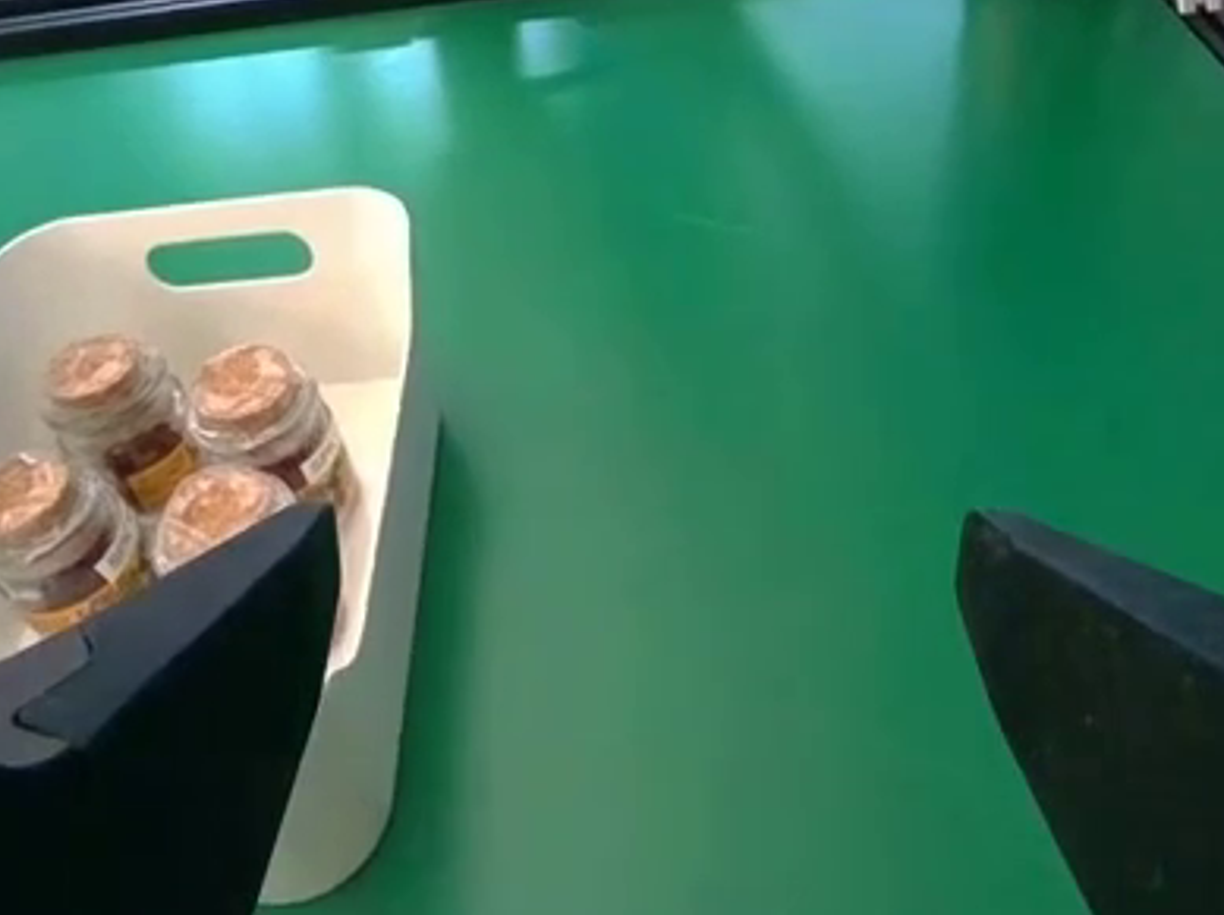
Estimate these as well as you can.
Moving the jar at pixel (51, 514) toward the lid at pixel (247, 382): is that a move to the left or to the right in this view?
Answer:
Right.
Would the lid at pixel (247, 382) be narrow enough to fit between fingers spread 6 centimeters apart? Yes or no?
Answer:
Yes.
